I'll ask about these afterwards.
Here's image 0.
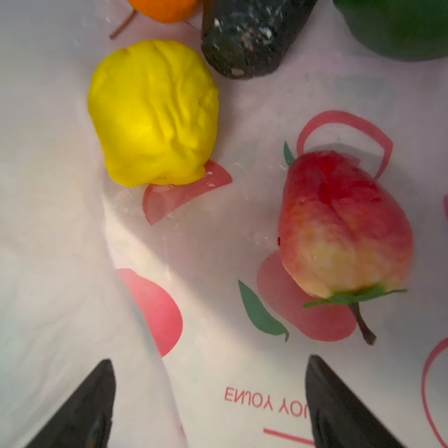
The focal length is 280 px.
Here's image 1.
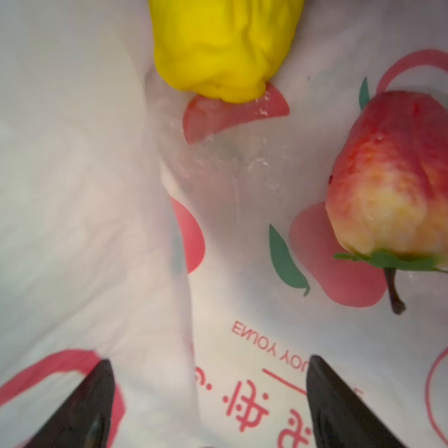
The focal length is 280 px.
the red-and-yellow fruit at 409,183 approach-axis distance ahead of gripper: 0.040 m
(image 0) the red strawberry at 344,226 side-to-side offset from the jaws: right by 0.062 m
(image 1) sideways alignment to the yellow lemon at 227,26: right by 0.009 m
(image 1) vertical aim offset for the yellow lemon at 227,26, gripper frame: up by 0.100 m
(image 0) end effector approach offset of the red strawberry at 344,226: 0.044 m
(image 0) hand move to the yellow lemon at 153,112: left by 0.023 m, up by 0.069 m, forward by 0.068 m
